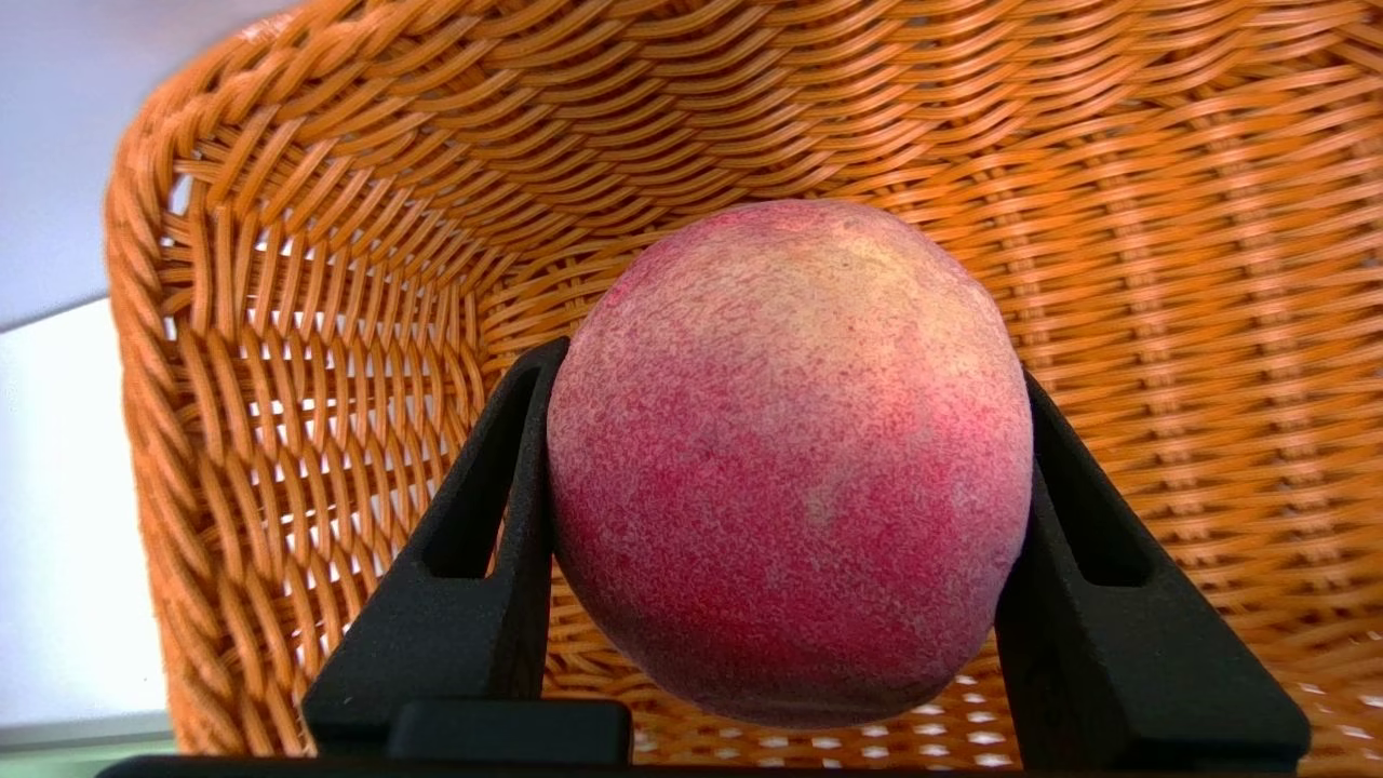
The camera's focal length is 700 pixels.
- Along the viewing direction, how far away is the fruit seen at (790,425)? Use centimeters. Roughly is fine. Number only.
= 8
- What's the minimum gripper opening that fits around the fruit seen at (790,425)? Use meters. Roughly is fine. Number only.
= 0.06
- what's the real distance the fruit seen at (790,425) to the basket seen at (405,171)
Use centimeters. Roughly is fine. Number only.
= 14
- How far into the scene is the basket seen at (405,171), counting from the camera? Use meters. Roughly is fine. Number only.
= 0.17
